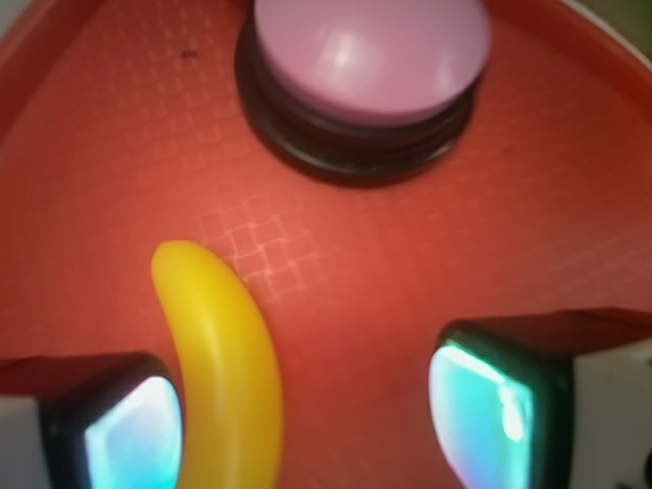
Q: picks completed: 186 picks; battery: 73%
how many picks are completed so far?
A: 186 picks
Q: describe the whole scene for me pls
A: A smooth yellow banana-shaped object and a pink button on a black base sit on a red textured surface with a raised rim. The gripper's fingers come in from the lower left and lower right, with shiny bluish-green pads. The banana runs off the bottom of the frame and the button is cut off at the top.
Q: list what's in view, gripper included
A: Pink button, yellow banana, red tray, gripper fingers
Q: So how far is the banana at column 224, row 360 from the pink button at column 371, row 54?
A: 3.6 in
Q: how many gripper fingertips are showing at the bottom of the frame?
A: There are two gripper fingertips showing.
